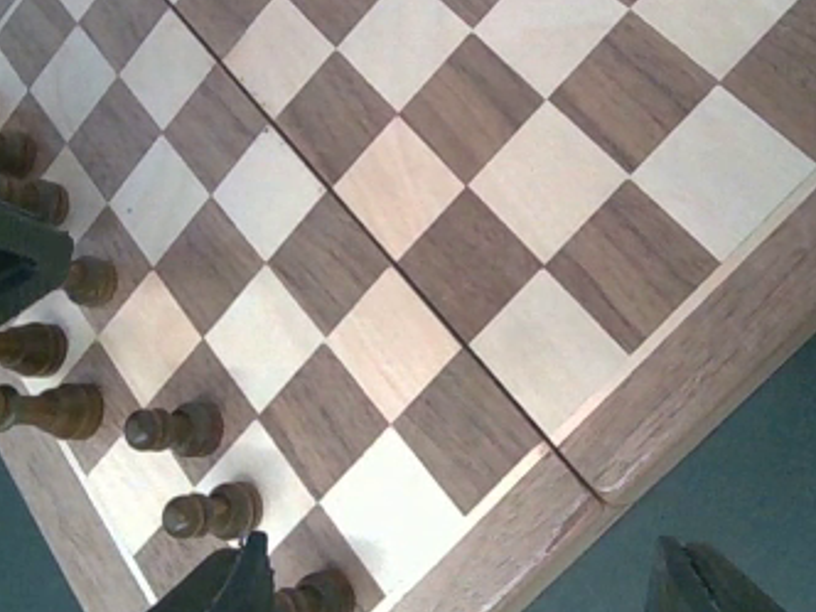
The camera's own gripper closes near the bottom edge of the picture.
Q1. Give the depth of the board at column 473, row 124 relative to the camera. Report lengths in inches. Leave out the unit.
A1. 9.9

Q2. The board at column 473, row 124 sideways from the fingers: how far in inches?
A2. right: 0.2

